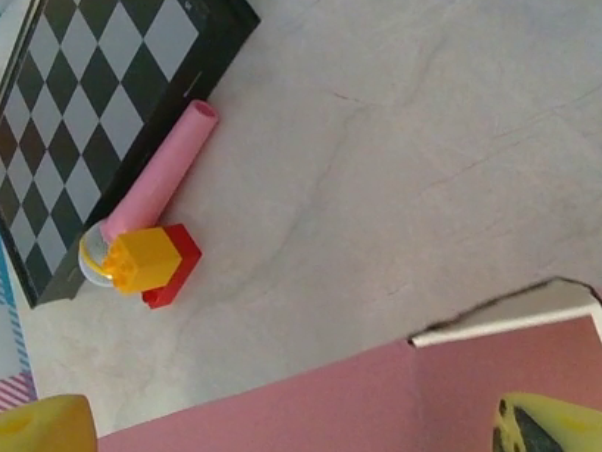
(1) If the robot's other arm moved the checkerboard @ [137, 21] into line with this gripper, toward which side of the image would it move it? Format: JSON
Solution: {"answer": "right"}
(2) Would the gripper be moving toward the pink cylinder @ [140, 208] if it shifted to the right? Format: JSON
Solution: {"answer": false}
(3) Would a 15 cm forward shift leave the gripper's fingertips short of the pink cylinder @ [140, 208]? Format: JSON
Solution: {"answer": true}
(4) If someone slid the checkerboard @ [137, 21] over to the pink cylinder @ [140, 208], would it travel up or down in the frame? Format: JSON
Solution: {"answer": "down"}
